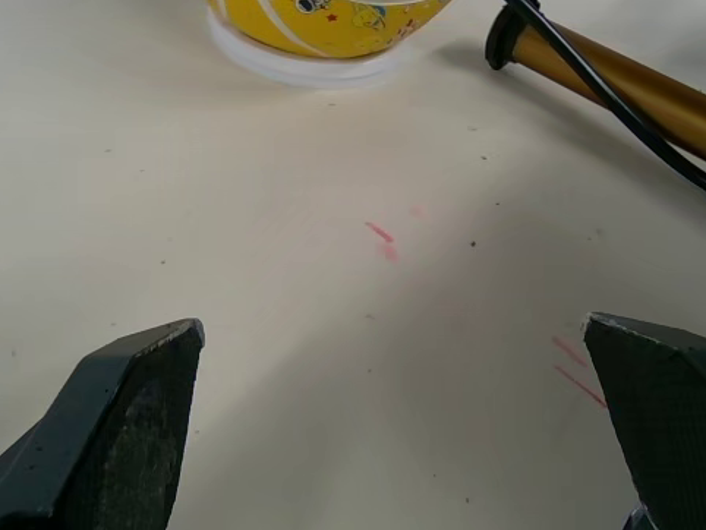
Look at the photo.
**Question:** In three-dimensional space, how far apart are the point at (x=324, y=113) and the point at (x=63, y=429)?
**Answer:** approximately 9.8in

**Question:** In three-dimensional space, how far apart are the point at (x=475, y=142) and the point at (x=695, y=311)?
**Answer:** approximately 5.0in

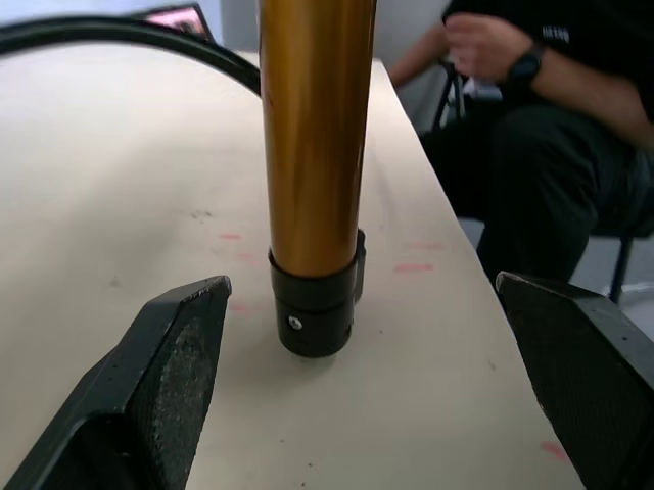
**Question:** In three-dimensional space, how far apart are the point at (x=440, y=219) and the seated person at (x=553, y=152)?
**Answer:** approximately 16.8in

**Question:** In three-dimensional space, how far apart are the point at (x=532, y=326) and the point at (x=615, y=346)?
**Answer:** approximately 0.9in

